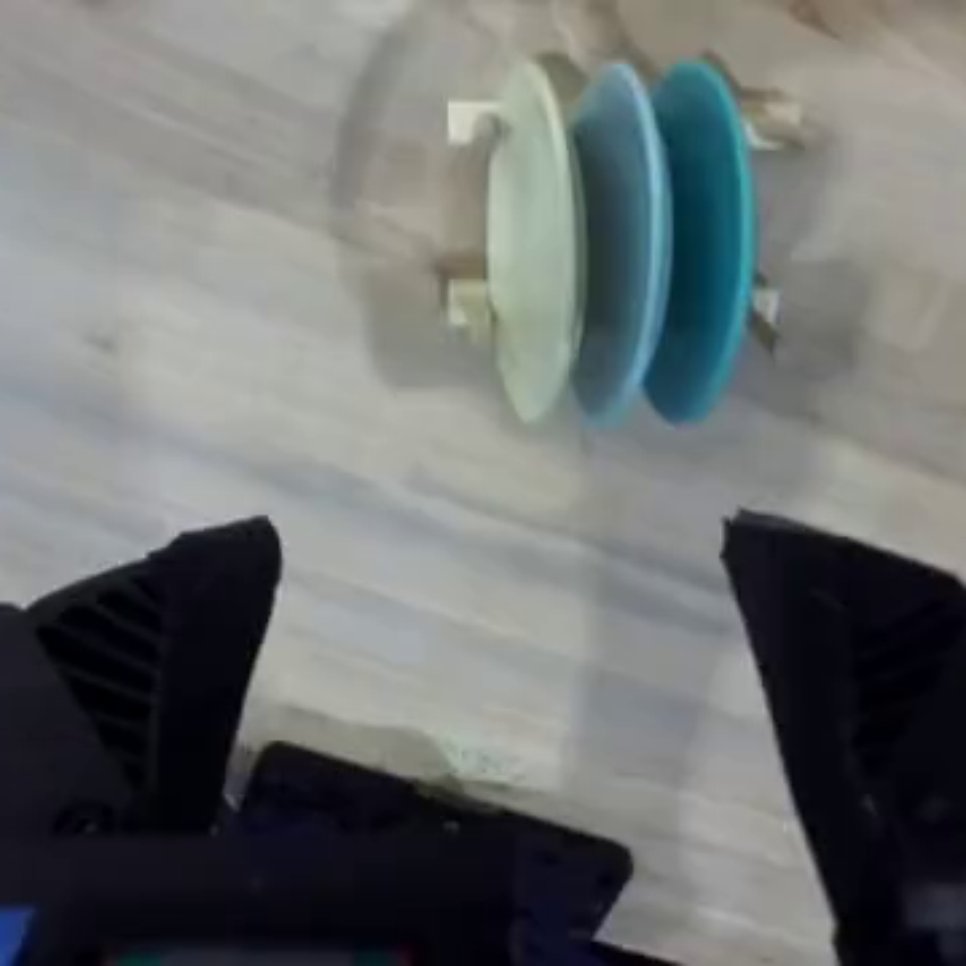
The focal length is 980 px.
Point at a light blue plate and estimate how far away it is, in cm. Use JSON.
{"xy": [618, 237], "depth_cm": 27.7}
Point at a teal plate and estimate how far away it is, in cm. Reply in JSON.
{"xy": [704, 237], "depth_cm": 27.4}
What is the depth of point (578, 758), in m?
0.49
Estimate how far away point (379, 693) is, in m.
0.47
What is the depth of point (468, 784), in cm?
49.5
